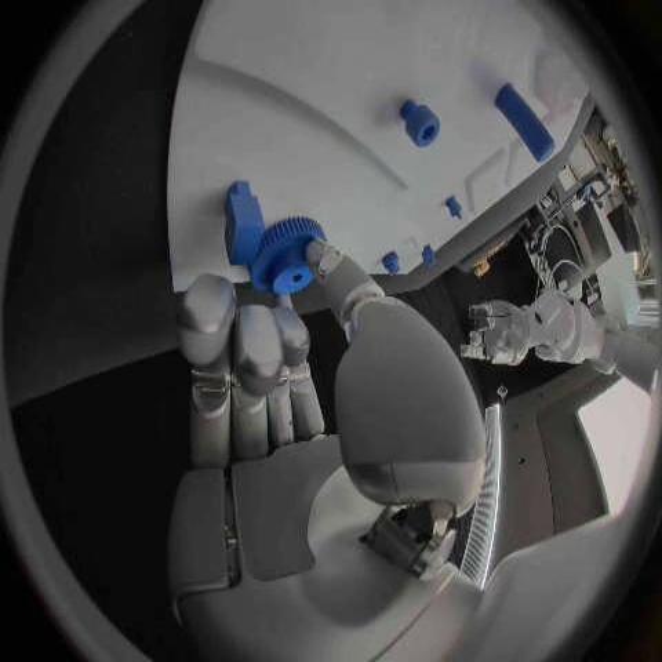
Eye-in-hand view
Prompt: depth of the gear
Round it. Reply in plain English.
Response: Looks like 12 cm.

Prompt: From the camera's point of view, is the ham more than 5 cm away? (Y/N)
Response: I can't find the ham in this picture.

